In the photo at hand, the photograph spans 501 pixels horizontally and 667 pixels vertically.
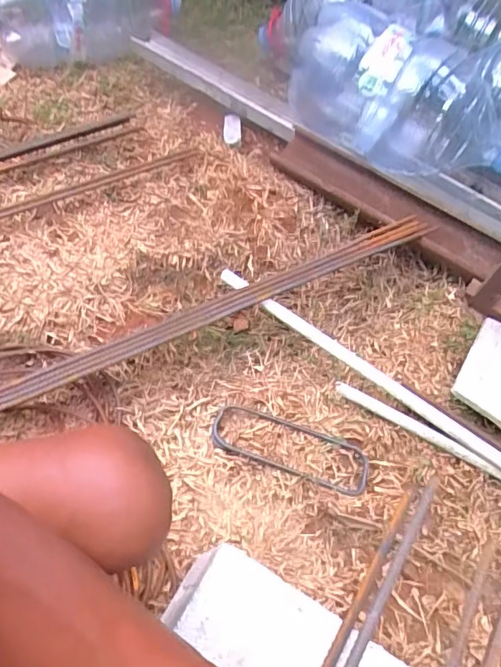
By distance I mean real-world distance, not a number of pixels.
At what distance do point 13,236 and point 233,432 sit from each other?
60.6cm

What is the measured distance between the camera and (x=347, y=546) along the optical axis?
731mm

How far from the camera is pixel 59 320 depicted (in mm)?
910

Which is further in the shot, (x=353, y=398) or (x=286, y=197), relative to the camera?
(x=286, y=197)

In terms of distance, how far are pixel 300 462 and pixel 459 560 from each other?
26.9 cm

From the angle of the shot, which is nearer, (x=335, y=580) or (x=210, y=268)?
(x=335, y=580)

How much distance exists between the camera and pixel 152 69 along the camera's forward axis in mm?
1561

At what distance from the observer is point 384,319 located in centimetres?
101.2

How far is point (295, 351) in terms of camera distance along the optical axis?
95.5cm

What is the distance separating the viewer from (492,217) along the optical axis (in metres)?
1.110

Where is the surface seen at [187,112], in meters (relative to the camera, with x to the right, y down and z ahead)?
(-0.165, -0.582, 1.306)

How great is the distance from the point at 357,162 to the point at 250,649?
0.961 meters

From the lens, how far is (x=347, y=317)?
3.351 ft

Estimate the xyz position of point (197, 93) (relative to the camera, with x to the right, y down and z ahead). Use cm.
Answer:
(-14.8, -67.5, 139.7)

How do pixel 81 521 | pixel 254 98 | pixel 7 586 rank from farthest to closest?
1. pixel 254 98
2. pixel 81 521
3. pixel 7 586

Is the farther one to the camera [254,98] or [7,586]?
[254,98]

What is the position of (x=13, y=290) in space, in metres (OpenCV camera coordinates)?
(-0.437, -0.079, 0.918)

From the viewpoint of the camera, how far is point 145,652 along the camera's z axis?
29.5 cm

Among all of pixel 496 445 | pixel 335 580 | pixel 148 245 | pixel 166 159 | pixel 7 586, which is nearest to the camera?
pixel 7 586

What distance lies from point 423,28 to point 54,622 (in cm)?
122.3

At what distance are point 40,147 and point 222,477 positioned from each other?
95.5 cm

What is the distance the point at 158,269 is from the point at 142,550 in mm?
745

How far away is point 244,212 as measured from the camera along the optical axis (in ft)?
3.682
